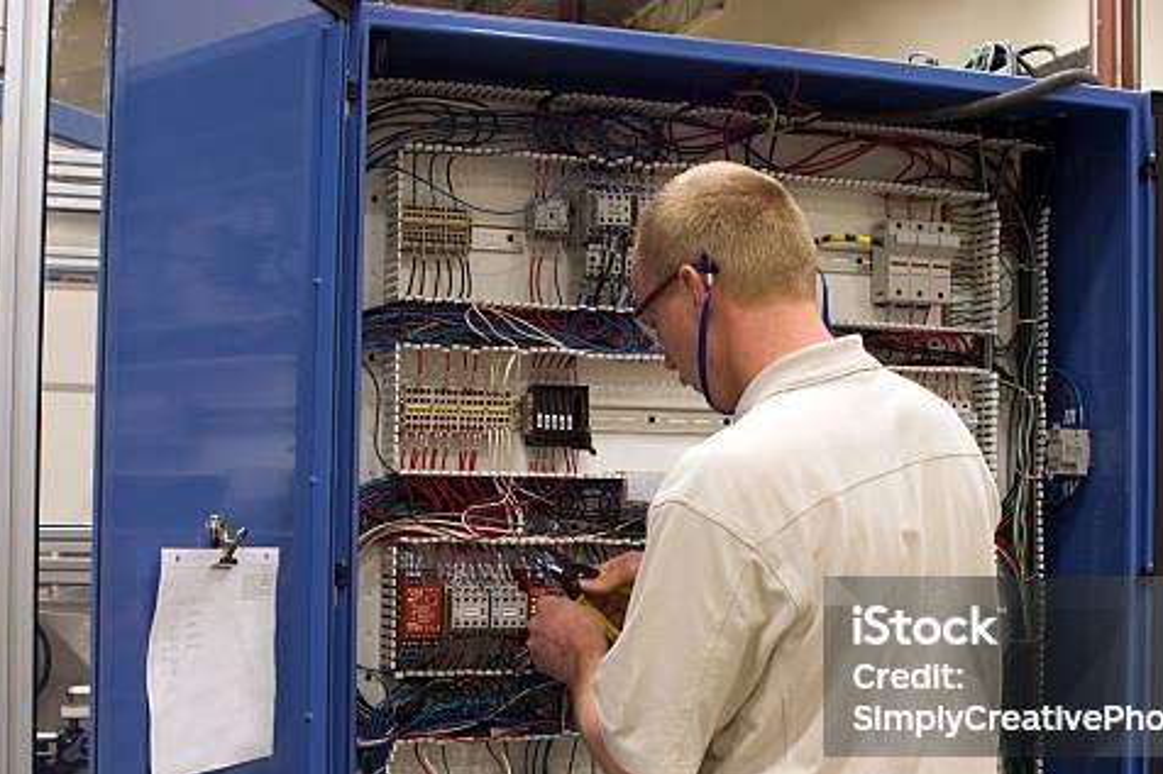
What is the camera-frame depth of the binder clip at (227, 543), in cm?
202.7
